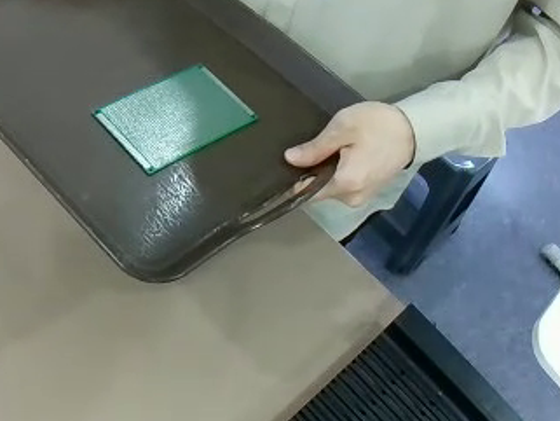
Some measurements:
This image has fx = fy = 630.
> Tell me the distance between the camera and pixel (x=81, y=266). Tell me briefly.
Roughly 623 mm from the viewpoint.
> Compute the depth of pixel (x=545, y=51) in camera coordinates. Tell me briefly.
596 mm, roughly.
> camera-to-pixel (x=117, y=278) minus camera-to-pixel (x=196, y=184)? Tell me briefly.
115 mm behind.
